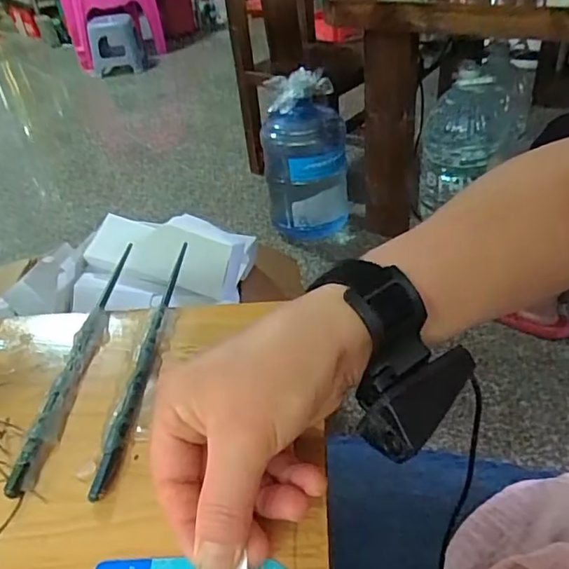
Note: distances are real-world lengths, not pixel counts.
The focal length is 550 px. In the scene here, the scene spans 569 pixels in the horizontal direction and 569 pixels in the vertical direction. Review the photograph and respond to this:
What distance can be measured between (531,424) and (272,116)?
109.1 centimetres

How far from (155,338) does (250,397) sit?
15.4cm

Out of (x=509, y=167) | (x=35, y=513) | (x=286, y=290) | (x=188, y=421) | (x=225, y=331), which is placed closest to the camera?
(x=188, y=421)

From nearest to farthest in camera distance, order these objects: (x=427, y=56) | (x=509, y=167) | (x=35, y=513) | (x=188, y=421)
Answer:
1. (x=188, y=421)
2. (x=35, y=513)
3. (x=509, y=167)
4. (x=427, y=56)

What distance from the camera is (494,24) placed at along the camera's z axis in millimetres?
1185

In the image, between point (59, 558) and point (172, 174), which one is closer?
point (59, 558)

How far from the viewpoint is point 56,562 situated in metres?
0.26

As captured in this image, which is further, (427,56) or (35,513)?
(427,56)

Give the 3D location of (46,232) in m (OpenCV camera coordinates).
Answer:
(-0.891, -0.195, 2.058)

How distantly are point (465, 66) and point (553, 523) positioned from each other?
1.38m

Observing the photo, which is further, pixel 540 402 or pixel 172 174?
pixel 172 174

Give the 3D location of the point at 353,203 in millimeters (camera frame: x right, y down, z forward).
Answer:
(222, -260, 1768)

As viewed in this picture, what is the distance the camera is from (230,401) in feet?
0.79

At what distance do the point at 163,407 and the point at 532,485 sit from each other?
1.207 ft

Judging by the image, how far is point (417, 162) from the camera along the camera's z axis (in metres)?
1.72

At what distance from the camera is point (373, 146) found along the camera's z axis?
1606 millimetres

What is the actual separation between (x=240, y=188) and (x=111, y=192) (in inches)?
23.05

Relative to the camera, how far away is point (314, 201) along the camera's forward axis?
170.9 centimetres

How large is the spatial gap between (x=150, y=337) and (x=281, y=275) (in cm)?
79.6

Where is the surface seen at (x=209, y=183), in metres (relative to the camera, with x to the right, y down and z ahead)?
(-0.303, -0.411, 2.232)

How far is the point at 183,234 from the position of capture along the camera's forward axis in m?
0.92

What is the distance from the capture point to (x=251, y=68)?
207.5 cm

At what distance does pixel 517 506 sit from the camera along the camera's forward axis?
1.497 feet
